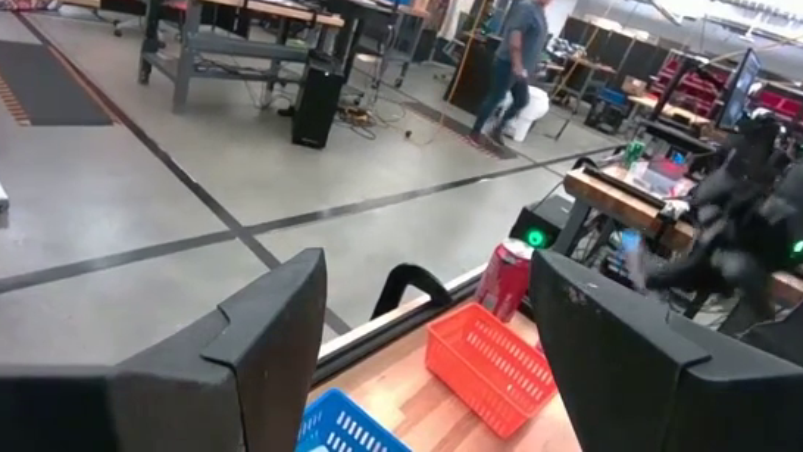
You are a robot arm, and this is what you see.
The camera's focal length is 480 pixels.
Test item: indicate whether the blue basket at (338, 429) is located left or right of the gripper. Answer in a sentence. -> The blue basket at (338, 429) is positioned to the gripper's left.
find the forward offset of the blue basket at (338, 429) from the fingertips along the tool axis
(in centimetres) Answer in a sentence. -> To be level with the blue basket at (338, 429), the gripper must still advance 23.9 centimetres.
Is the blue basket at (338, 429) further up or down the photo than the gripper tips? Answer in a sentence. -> The blue basket at (338, 429) is further down in the photo.
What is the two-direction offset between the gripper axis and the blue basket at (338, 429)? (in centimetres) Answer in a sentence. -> In the tool frame, pointing the fingers straight at the blue basket at (338, 429) calls for a shift of 5.8 centimetres to the left and 30.0 centimetres down.
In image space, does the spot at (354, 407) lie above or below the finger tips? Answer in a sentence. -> In the image, the spot at (354, 407) is below the finger tips.
